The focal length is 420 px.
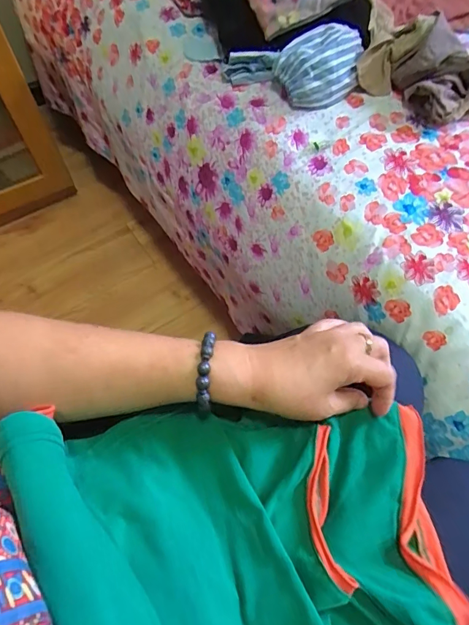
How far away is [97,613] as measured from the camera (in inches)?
7.97

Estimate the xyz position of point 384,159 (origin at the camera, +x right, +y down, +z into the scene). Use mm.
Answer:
(188, -192, 524)

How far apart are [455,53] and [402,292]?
0.320 m

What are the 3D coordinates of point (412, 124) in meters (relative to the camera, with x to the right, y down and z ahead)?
(0.233, -0.246, 0.549)

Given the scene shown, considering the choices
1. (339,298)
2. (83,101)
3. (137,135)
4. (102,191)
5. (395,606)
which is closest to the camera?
(395,606)

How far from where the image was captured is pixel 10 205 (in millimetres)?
1058

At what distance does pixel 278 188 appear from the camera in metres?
0.550

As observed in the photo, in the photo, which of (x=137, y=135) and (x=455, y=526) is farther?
(x=137, y=135)

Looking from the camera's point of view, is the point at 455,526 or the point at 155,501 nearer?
the point at 155,501

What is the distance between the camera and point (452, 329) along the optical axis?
0.434 metres

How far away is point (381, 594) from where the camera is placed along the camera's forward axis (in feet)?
0.958

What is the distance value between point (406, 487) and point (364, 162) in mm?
380

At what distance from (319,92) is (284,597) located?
55.3 cm

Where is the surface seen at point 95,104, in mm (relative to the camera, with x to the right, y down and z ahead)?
(-281, -421, 848)

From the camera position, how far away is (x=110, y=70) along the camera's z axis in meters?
0.775

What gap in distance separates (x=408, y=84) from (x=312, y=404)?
468 mm

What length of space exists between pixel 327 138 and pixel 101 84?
489 mm

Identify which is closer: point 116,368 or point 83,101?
point 116,368

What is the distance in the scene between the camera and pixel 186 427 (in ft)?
1.141

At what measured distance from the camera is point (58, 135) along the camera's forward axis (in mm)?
1254

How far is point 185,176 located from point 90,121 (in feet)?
1.462

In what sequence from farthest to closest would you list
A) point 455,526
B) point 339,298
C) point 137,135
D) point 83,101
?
point 83,101 > point 137,135 > point 339,298 > point 455,526

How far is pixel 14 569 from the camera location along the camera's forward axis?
0.191 meters
